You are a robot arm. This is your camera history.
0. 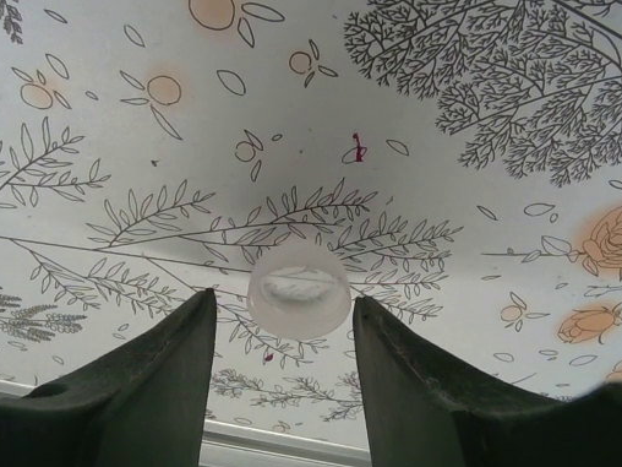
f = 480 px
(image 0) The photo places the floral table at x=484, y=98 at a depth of 5.0 inches.
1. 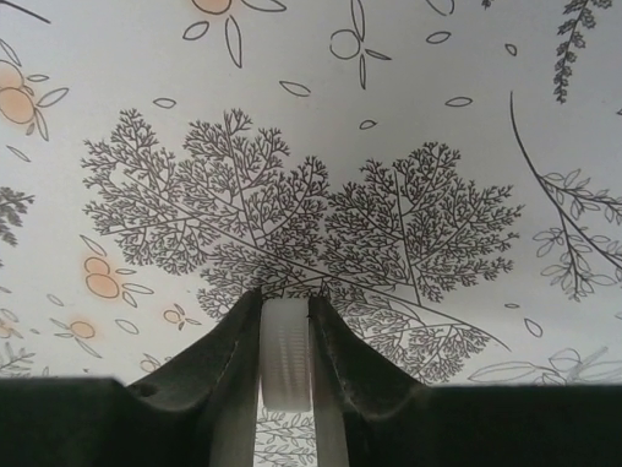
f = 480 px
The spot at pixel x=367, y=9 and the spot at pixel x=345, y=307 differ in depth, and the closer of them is the spot at pixel x=367, y=9.
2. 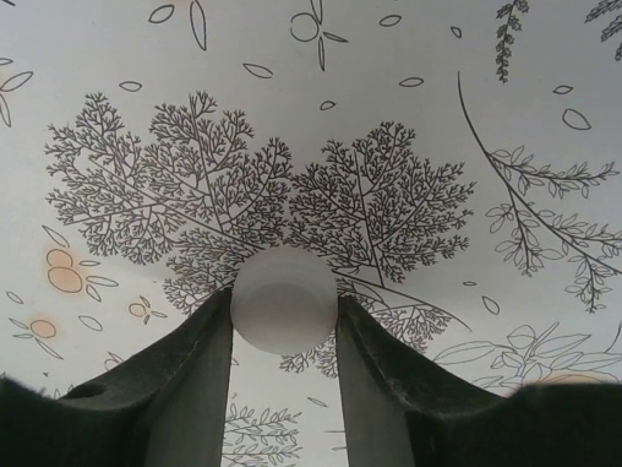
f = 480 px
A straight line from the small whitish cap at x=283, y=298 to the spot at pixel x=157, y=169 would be 2.0 inches long.
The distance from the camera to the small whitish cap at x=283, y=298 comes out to 5.3 inches.
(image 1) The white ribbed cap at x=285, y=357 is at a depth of 5.3 inches.
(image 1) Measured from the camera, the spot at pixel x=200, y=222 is 5.4 inches away.
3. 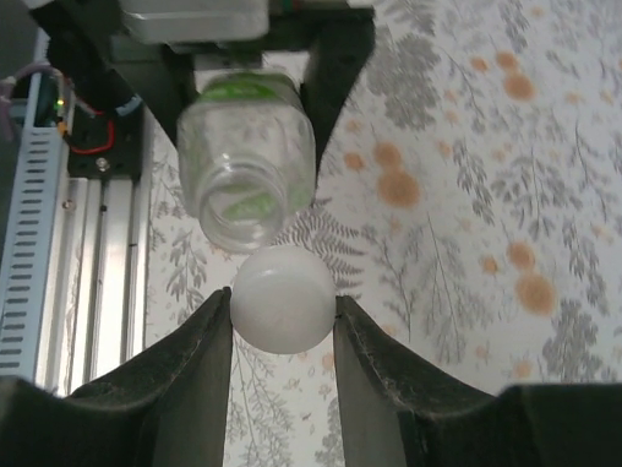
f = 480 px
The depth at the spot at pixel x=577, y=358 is 18.4 inches.
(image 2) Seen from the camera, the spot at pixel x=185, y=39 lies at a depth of 4.6 inches.
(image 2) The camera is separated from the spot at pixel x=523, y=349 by 6.4 inches.
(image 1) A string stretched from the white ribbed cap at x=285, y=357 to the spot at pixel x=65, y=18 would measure 4.0 inches.
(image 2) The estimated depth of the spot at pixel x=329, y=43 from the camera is 4.6 inches.
